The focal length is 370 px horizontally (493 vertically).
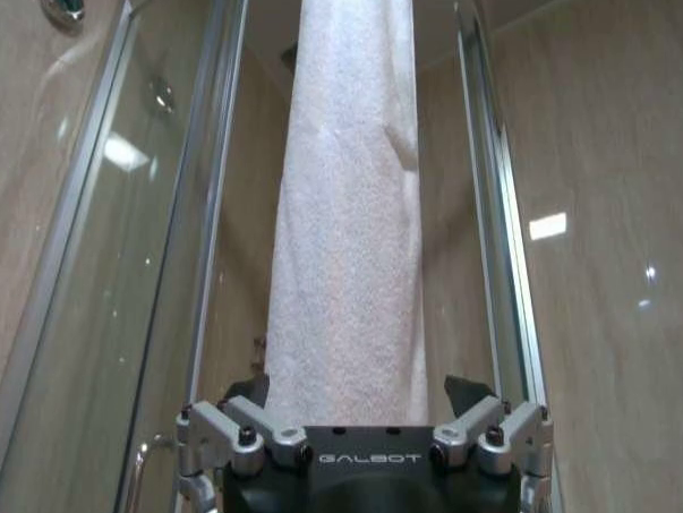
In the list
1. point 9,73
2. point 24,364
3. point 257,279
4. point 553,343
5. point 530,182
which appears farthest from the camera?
point 257,279

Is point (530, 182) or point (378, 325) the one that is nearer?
point (378, 325)

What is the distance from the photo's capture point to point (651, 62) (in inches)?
42.44

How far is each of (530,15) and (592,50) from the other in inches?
9.86

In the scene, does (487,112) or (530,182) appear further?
(530,182)

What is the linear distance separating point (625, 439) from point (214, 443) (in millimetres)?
1039

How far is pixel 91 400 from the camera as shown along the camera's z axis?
66.6 cm

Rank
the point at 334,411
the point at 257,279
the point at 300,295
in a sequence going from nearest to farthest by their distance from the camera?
the point at 334,411, the point at 300,295, the point at 257,279

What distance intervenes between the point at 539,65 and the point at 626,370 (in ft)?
2.58

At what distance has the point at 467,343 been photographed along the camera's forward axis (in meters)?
1.09

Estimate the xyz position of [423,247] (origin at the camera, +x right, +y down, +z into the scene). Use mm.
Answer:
(279, -24, 1271)

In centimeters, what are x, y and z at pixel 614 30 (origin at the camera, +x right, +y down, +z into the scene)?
(85.4, -53.1, 116.3)

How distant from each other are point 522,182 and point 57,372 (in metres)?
1.25

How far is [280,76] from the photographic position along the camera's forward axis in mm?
1554

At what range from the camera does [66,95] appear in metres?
0.85

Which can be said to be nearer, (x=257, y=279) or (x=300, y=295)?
(x=300, y=295)

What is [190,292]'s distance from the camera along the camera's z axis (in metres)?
0.54

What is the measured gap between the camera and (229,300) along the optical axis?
1.19 meters

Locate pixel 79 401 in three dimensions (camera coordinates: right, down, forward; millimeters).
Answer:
(-479, 199, 663)

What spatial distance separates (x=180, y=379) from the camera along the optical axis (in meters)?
0.50

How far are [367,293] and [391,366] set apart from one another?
0.06 meters

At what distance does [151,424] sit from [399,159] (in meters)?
0.42

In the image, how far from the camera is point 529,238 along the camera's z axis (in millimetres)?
1099
